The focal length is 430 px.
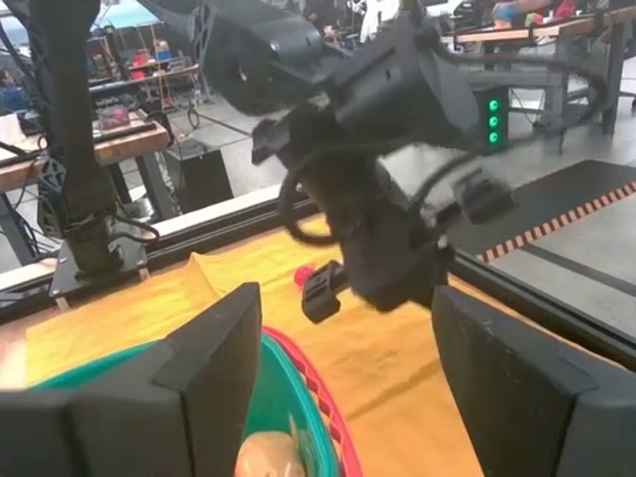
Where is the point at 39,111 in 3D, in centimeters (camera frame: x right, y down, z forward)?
(-31.7, -14.4, 48.2)

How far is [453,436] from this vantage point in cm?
29.8

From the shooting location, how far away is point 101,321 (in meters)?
0.50

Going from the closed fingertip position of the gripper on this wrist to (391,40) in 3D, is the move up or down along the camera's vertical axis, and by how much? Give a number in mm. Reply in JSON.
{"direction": "up", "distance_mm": 133}

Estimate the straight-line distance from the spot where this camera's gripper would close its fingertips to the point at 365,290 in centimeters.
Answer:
18.9

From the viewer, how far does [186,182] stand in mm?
2318

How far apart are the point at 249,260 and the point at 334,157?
12.11 inches

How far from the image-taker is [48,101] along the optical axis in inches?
17.98

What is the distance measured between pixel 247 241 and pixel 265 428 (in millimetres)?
368

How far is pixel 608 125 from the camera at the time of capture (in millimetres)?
3182

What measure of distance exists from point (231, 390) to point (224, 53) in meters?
0.27

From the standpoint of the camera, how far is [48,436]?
1.39 inches

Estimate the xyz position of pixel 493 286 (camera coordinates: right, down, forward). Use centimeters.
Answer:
(17.1, 4.7, 42.5)

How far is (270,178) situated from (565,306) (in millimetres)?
2873

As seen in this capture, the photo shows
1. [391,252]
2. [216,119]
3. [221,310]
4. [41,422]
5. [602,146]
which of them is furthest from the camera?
[216,119]

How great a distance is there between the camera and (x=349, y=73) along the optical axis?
10.61 inches

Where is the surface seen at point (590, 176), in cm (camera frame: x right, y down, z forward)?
(154.6, -35.1, 246.7)

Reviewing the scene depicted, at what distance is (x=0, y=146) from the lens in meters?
1.58

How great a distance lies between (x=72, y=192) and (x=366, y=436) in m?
0.44

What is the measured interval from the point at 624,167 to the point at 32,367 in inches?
117.66

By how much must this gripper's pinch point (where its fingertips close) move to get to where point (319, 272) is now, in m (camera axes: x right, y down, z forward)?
(-0.007, 0.011, 0.265)

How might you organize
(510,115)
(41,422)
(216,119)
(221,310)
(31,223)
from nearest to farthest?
(41,422) < (221,310) < (31,223) < (510,115) < (216,119)

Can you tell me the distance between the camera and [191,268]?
582mm

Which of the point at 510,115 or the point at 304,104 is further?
the point at 510,115

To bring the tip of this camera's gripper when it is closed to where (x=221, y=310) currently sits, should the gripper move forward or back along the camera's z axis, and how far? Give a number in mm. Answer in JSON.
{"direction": "back", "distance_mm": 23}

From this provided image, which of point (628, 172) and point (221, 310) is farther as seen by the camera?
point (628, 172)
